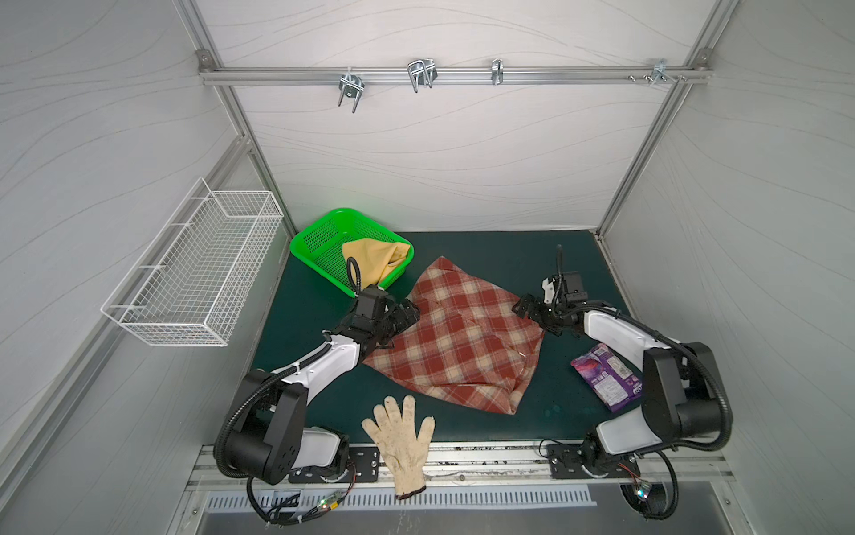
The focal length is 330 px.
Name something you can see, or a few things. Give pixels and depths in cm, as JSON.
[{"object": "white knit work glove", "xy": [404, 448], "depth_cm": 76.8}, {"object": "white wire basket", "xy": [189, 284], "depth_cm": 69.6}]
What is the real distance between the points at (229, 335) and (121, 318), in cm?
16.0
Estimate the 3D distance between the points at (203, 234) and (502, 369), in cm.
80.7
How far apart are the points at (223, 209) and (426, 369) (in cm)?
66.4
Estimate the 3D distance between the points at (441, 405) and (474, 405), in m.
0.09
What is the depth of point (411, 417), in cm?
81.3
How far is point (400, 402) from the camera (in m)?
0.84
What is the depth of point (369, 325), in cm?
70.2
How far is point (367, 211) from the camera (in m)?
1.21
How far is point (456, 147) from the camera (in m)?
1.00
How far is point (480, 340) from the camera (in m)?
0.94
